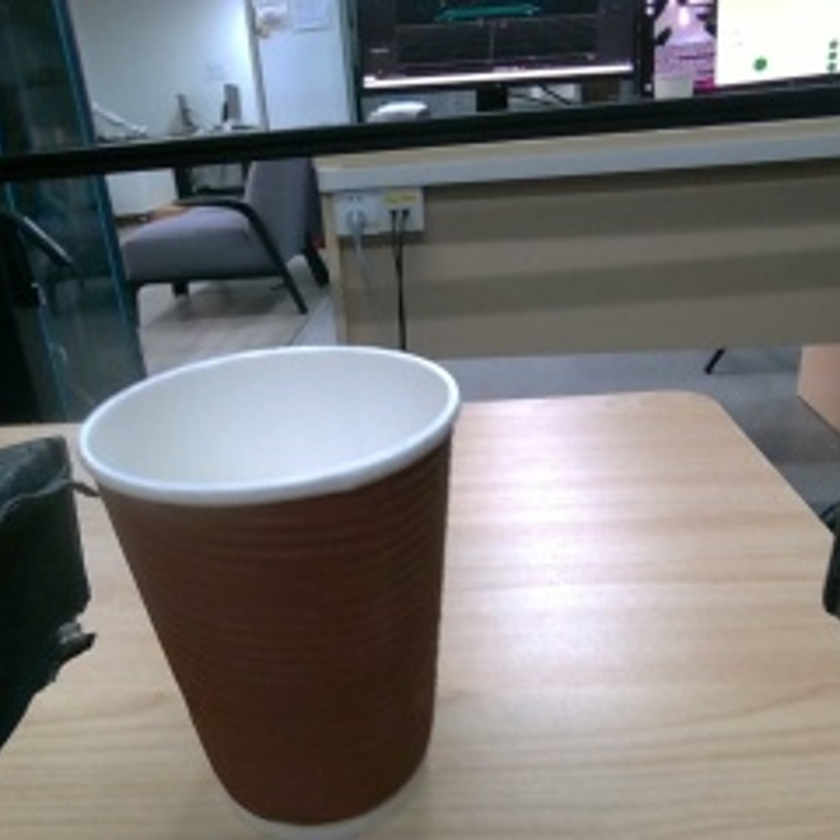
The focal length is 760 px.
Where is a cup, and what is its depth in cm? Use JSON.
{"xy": [274, 579], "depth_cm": 15.3}
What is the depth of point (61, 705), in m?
0.249
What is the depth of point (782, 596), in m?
0.271
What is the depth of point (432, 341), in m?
1.552
